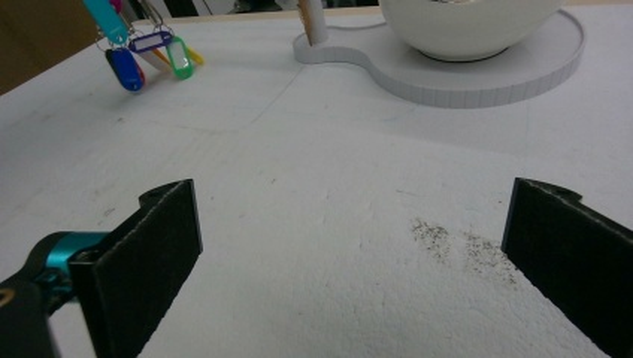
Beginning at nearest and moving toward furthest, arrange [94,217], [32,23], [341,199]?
[341,199] → [94,217] → [32,23]

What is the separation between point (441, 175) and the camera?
0.646 ft

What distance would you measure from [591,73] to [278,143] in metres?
0.234

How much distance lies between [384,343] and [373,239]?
2.10 inches

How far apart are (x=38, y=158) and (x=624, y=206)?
1.505ft

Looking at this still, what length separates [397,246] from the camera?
170 mm

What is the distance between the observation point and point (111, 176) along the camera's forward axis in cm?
27.0

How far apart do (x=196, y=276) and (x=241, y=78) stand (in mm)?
232

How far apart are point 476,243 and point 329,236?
77 mm

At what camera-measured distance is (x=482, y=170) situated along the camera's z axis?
0.193m

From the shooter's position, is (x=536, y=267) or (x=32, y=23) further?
(x=32, y=23)

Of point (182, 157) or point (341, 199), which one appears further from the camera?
point (182, 157)

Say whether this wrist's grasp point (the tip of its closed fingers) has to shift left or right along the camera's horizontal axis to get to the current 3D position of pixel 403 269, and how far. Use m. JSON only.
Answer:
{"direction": "right", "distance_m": 0.035}

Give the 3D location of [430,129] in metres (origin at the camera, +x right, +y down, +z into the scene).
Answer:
(0.080, -0.035, 0.228)

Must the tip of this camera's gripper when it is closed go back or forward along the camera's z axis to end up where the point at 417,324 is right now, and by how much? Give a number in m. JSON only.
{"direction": "forward", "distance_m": 0.030}

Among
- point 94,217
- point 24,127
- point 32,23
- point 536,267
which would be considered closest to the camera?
point 536,267

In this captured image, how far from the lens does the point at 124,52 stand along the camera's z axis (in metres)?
0.341

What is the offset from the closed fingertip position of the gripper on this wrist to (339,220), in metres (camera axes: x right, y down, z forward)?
(0.005, 0.018, 0.078)

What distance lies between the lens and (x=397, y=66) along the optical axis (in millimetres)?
269

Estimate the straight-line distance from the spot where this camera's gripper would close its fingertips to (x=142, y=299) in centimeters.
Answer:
6.7

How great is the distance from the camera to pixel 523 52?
24.5cm

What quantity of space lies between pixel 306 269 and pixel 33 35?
169.7cm

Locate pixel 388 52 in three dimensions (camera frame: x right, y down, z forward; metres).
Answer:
(0.065, -0.112, 0.287)

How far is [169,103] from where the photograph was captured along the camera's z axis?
34.2 centimetres

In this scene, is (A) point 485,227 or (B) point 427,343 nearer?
(B) point 427,343

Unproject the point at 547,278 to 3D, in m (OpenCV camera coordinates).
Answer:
(0.056, 0.024, 0.079)

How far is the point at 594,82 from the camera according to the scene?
225mm
